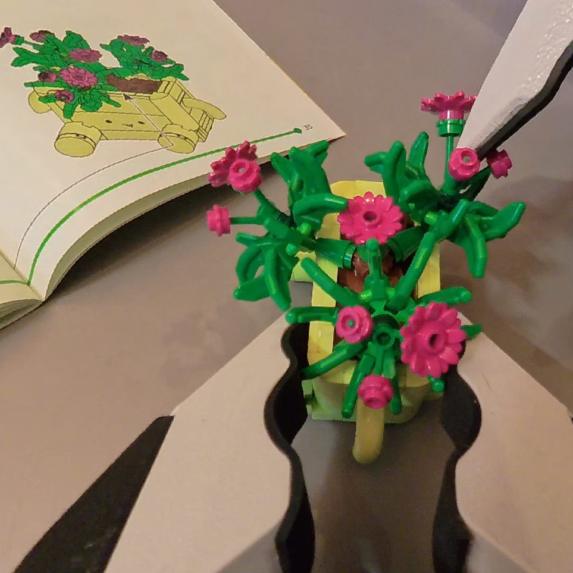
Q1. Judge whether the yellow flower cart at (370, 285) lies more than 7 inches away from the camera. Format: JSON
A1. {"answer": false}

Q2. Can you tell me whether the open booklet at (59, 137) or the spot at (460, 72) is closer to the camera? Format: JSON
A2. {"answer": "open booklet at (59, 137)"}

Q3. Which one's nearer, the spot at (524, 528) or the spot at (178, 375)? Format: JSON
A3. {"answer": "spot at (524, 528)"}

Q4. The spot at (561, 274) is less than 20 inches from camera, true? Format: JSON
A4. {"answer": true}

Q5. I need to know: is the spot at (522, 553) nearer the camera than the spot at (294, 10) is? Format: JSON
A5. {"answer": true}

